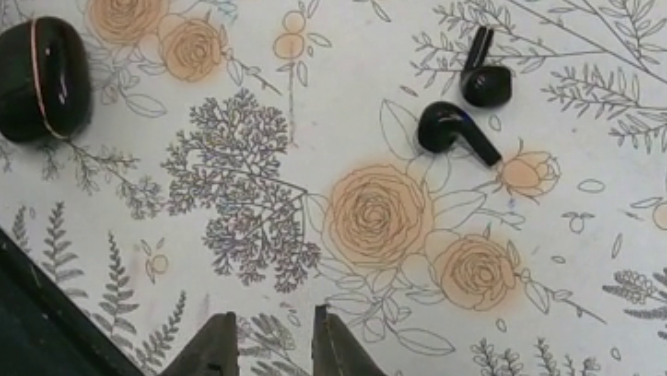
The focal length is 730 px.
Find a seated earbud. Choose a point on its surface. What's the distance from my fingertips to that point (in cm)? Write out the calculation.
Where the fingertips would meet: at (273, 330), depth ~ 14.9 cm
Seated earbud: at (446, 122), depth ~ 25.3 cm
Forward = object depth - fingertip depth = 25.3 - 14.9 = 10.4 cm
Right of the fingertips ~ 5.9 cm
Down from the fingertips ~ -5.9 cm
Distance = sqrt(forward**2 + right**2 + down**2) = sqrt(10.4**2 + 5.9**2 + (-5.9)**2) = 13.3 cm
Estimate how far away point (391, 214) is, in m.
0.268
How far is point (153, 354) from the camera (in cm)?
29.3
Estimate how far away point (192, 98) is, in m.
0.300
